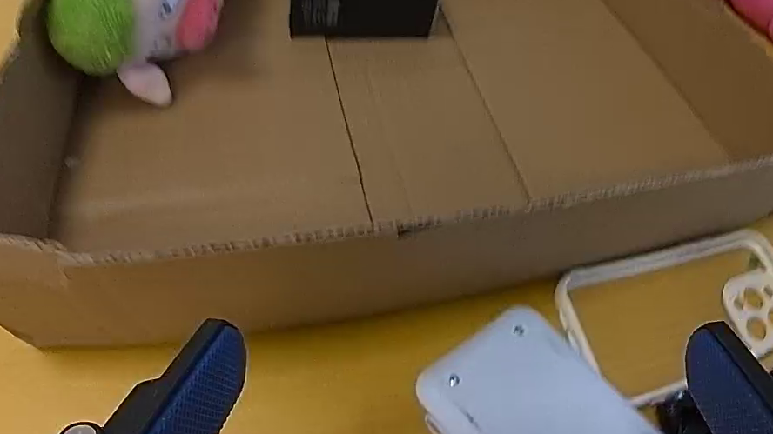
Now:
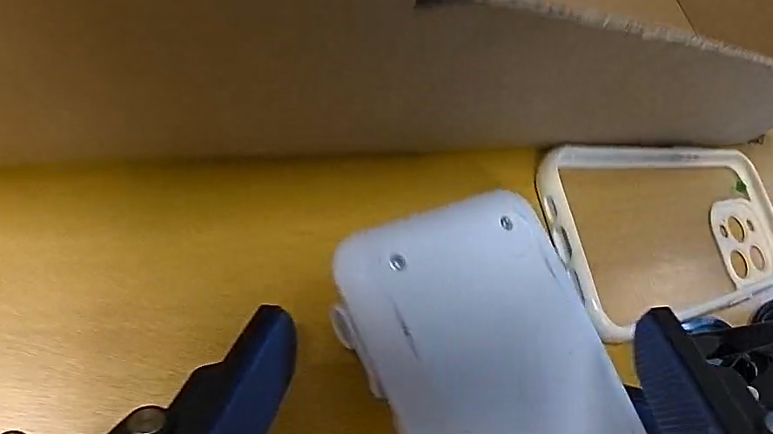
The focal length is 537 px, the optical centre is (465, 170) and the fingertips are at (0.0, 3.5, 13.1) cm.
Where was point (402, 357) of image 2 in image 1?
out of view
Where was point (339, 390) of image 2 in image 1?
out of view
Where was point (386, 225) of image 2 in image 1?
[444, 356]
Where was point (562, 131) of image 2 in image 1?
[576, 258]
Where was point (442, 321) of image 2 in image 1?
[495, 407]
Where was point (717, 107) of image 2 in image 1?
[717, 206]
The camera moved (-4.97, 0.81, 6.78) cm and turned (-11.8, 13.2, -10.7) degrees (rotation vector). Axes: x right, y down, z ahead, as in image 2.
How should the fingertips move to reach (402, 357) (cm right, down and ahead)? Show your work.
Same point in image 1: out of view, so can't triangulate
Estimated depth ≈ 12.2 cm
Right of the camera ≈ -1.5 cm
Down from the camera ≈ 4.4 cm
Offset = (right, down, depth) - fingertips = (-1.5, 4.4, 12.2) - (0.0, 3.5, 13.1) = (-1.5, 0.9, -0.9) cm
Would the fingertips close on that exact spot? yes
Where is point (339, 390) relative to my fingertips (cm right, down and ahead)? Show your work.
Same point in image 1: out of view, so can't triangulate
Estimated depth ≈ 12.9 cm
Right of the camera ≈ -3.3 cm
Down from the camera ≈ 5.7 cm
Offset = (right, down, depth) - fingertips = (-3.3, 5.7, 12.9) - (0.0, 3.5, 13.1) = (-3.3, 2.2, -0.2) cm
Would the fingertips close on that exact spot? no
